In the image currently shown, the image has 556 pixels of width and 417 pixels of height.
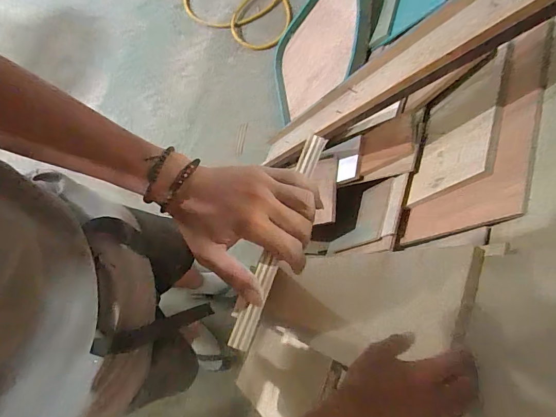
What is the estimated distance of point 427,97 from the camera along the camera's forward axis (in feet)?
3.302

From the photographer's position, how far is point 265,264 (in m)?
0.331

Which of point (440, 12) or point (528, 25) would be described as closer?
point (528, 25)

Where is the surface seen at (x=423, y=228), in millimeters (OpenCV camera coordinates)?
(346, 48, 876)

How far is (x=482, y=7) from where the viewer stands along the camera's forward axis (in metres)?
0.589

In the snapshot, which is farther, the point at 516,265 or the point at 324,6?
the point at 324,6

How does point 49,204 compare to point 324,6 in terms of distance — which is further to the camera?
point 324,6

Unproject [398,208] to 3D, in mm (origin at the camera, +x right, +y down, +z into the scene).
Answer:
(327, 1, 996)

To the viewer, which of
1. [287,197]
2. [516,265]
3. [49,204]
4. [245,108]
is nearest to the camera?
[287,197]

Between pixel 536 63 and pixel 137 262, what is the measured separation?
79.3cm

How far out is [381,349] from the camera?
409 mm

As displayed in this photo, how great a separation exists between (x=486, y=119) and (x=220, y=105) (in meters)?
1.277

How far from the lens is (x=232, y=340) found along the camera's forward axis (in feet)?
1.024

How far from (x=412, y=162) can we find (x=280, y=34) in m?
1.064

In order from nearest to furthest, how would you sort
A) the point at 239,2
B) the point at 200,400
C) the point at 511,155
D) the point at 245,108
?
1. the point at 511,155
2. the point at 200,400
3. the point at 245,108
4. the point at 239,2

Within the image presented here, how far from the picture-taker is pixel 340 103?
0.984m

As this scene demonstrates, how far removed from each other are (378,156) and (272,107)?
2.450ft

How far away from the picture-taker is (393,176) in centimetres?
103.6

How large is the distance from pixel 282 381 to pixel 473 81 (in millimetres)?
952

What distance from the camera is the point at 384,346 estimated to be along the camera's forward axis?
1.348 ft

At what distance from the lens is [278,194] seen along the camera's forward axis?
0.327 metres

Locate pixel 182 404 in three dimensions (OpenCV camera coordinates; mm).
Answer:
(-350, 719, 1346)

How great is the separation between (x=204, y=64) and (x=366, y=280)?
5.045 feet
